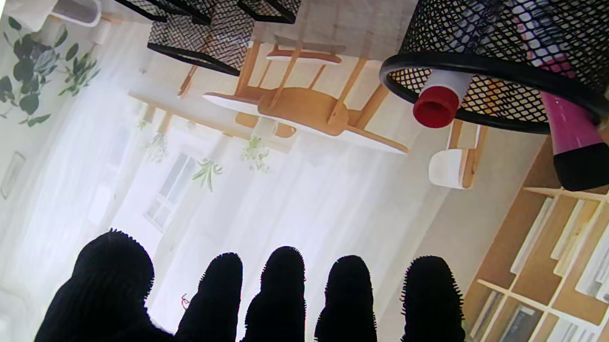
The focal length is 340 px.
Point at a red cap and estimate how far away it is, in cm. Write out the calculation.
Location: (437, 104)
Edges: (418, 99), (455, 114)
Size in the image = sqrt((455 - 418)^2 + (114 - 99)^2) = 40 px
Physical size: about 1.4 cm
Distance from the camera = focal length * physical size / size in the image = 340 * 1.4 / 40 = 11.9 cm
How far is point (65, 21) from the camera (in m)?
1.00
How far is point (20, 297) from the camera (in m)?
0.88
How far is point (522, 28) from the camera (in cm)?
11.9
